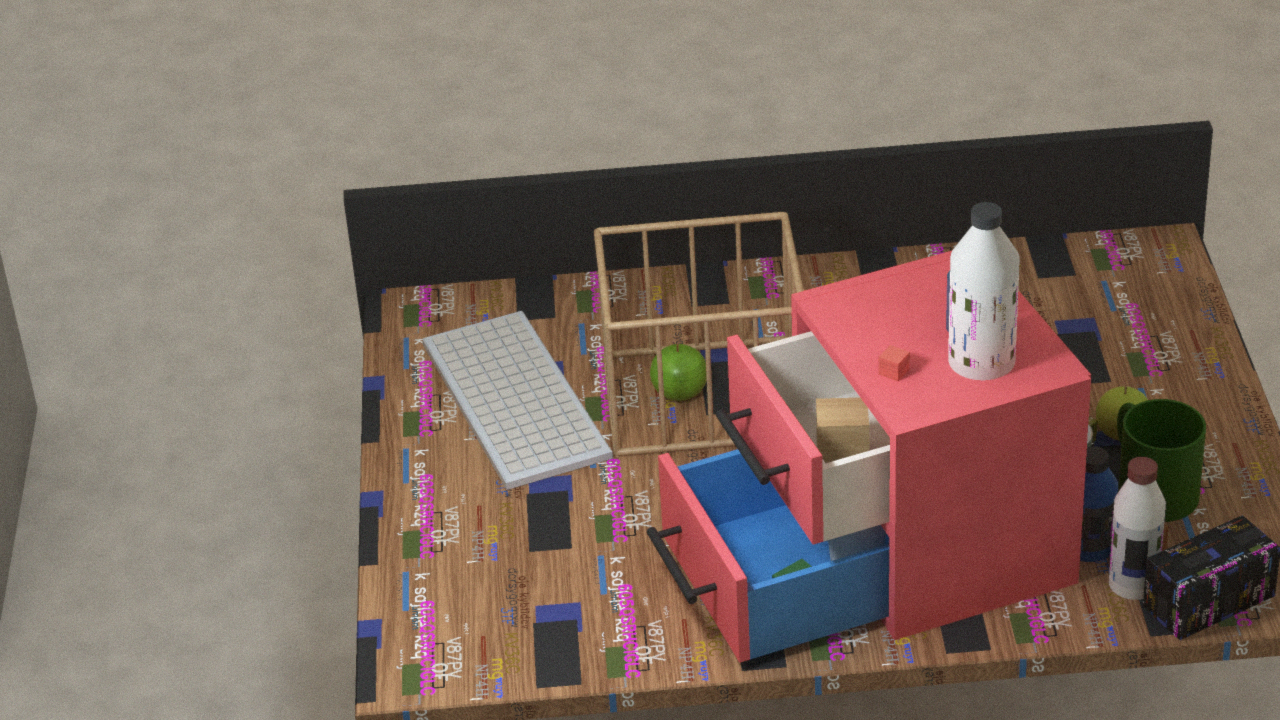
Query: How far is the box located at (1211, 577) from me, looking through this camera in metres? Round it. Answer in JSON.
Result: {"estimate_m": 2.8}
Query: How far is the block located at (841, 427) from me, looking through this camera in metres? Round it. Answer in JSON.
Result: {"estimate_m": 2.8}
Query: How far is the bottle located at (1136, 528) from me, looking through this camera in metres? Round it. Answer in JSON.
Result: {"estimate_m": 2.9}
Query: How far is the mug located at (1168, 447) from me, looking through this camera in metres? Round it. Answer in JSON.
Result: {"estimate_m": 3.1}
Query: How far is the surface at (1007, 490) from me, looking through this camera in metres? Round it. Answer in JSON.
Result: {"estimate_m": 2.8}
Query: How far is the surface at (885, 295) from me, looking through this camera in metres? Round it. Answer in JSON.
Result: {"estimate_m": 2.9}
